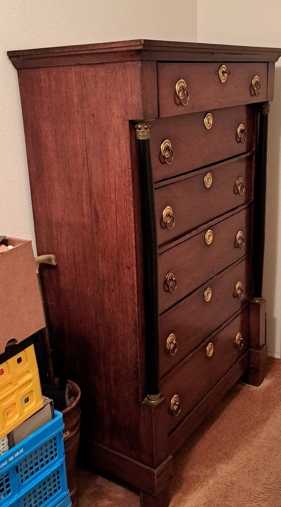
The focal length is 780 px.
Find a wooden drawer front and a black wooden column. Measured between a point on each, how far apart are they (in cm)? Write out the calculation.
Wooden drawer front: pixel (203, 368), depth ≈ 281.8 cm
Black wooden column: pixel (149, 262), depth ≈ 234.2 cm
Offset across the image ≈ 44.3 cm
Depth offset = 281.8 - 234.2 = 47.6 cm
Distance = sqrt(offset across the image^2 + depth offset^2) = sqrt(44.3^2 + 47.6^2) = 65.0 cm
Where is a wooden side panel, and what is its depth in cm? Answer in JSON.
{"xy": [89, 233], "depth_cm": 242.5}
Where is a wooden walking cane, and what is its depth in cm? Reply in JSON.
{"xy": [45, 330], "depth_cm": 252.4}
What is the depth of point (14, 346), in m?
2.16
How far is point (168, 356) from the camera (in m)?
2.57
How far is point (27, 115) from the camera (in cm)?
247.3
